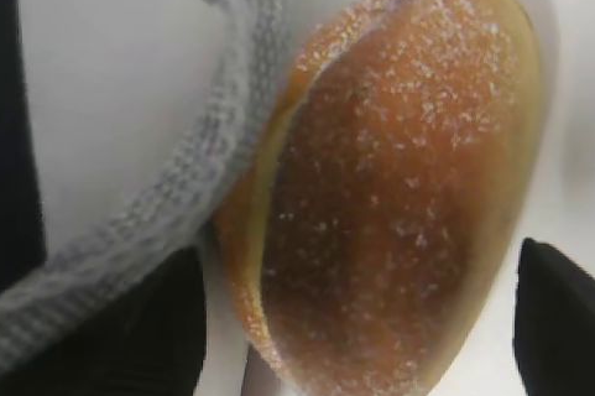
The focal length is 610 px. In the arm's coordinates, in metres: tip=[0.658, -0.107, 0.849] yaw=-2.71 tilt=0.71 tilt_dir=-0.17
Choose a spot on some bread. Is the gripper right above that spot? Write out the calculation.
Bread: at (386, 194)
Going straight down, the gripper lands at: (358, 286)
Error right in the picture: about 0.010 m
Error up in the picture: about 0.020 m
Picture right, in the arm's axes = (cos(yaw), sin(yaw)) = (cos(-2.71), sin(-2.71)) = (-0.908, -0.418)
Picture up, in the arm's axes = (-sin(yaw), cos(yaw)) = (0.418, -0.908)
Move = error right * picture right + error up * picture up = 0.010 * (-0.908, -0.418) + 0.020 * (0.418, -0.908) = (-0.001, -0.022) m
Goal = tip + move = (0.658, -0.107) + (-0.001, -0.022) = (0.657, -0.129) m
Length of the move = sqrt((-0.001)^2 + (-0.022)^2) = 0.022 m
Lined up (within 0.02 m)? 0.022 >= 0.02, so no
